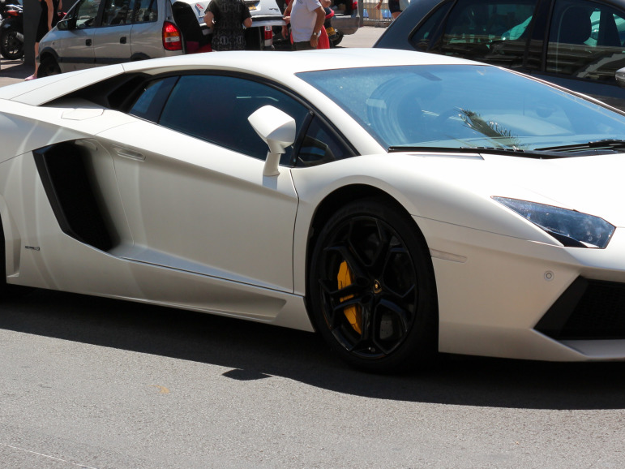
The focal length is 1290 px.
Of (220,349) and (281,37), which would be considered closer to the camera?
(220,349)

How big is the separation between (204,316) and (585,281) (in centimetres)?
224

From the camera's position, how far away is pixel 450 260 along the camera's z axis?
4.47 metres

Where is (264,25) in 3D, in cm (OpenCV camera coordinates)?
(-66, -289, 1786)

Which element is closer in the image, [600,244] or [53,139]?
[600,244]

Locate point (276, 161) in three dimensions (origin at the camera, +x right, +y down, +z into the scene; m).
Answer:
(-0.14, -0.28, 5.05)

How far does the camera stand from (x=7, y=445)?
4.15 metres

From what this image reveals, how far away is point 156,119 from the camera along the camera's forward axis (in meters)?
5.64

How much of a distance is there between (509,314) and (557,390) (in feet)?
1.29

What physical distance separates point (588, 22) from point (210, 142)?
2651mm

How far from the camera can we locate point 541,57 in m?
7.17

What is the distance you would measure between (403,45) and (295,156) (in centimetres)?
294

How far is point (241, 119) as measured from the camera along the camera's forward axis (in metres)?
5.34

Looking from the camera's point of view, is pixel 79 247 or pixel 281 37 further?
pixel 281 37

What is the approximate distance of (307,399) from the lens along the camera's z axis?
4.57m

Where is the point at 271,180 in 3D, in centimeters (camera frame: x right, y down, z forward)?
(-16, -21, 505)

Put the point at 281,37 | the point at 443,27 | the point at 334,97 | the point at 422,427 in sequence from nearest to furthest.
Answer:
the point at 422,427, the point at 334,97, the point at 443,27, the point at 281,37

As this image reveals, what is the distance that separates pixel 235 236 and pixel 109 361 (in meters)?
0.71

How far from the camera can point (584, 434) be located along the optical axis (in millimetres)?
4103

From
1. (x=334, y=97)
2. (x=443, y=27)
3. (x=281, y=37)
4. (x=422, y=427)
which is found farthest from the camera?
(x=281, y=37)

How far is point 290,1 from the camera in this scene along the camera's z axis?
2069 centimetres

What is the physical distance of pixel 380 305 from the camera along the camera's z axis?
4705 mm

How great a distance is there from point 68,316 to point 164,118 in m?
1.10
